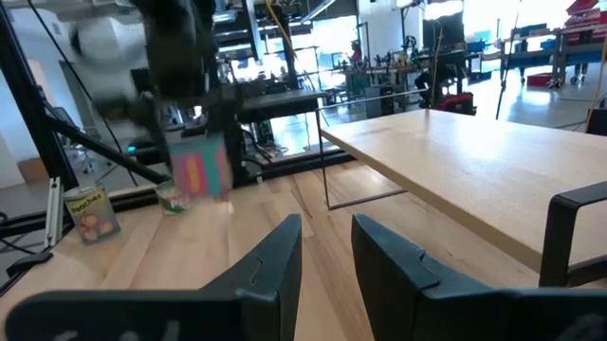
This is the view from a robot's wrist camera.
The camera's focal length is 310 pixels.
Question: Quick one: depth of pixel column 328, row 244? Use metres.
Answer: Estimated at 0.45 meters.

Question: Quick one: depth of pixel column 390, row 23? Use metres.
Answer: Estimated at 4.37 meters.

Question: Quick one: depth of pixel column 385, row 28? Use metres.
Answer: Estimated at 4.39 meters.

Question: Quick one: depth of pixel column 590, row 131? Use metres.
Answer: Estimated at 1.96 meters.

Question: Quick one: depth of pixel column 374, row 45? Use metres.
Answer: Estimated at 4.45 meters.

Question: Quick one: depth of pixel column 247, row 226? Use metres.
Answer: Estimated at 0.54 meters.

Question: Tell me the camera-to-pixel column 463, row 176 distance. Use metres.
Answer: 0.25 meters, roughly.

